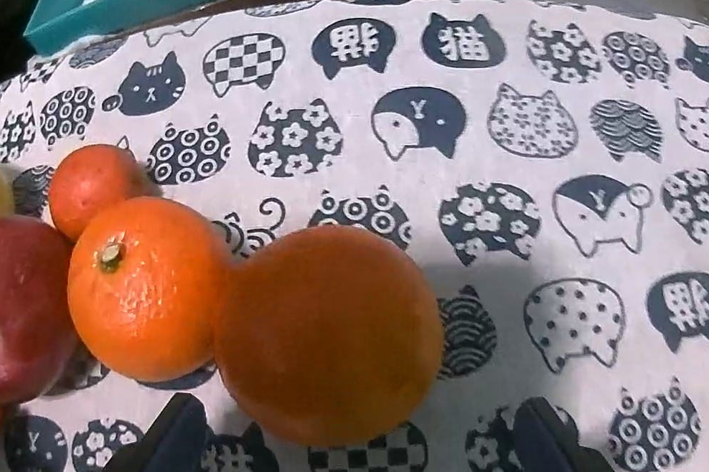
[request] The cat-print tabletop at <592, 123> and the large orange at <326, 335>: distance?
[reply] 158 millimeters
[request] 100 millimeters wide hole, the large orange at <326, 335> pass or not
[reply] yes
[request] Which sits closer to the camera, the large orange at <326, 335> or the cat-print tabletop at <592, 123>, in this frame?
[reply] the large orange
